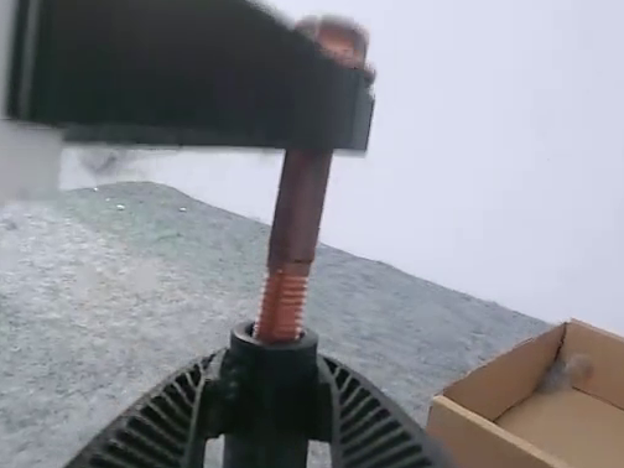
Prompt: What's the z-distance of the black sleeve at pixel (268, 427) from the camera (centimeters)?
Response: About 11.1 centimeters from the camera.

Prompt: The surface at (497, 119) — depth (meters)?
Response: Depth: 0.457 meters.

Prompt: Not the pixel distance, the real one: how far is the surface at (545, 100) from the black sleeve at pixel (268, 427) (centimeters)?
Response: I get 39.8 centimeters.

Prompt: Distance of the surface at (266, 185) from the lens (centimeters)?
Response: 62.0 centimeters, roughly.

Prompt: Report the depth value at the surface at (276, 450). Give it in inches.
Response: Around 4.4 inches.

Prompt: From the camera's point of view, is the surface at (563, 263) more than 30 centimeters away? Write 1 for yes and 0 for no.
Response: 1

